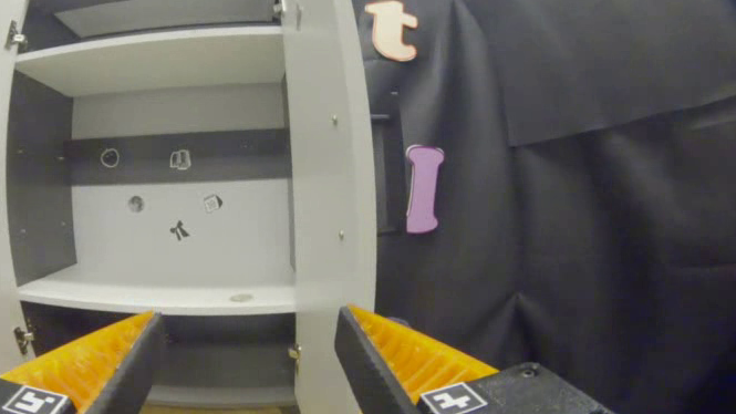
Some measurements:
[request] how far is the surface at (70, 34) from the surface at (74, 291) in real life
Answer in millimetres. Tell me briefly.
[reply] Just about 617 millimeters.
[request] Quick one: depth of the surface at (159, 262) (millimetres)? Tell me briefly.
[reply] Estimated at 654 millimeters.
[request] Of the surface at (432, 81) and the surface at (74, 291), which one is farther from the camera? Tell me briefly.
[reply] The surface at (432, 81) is deeper.
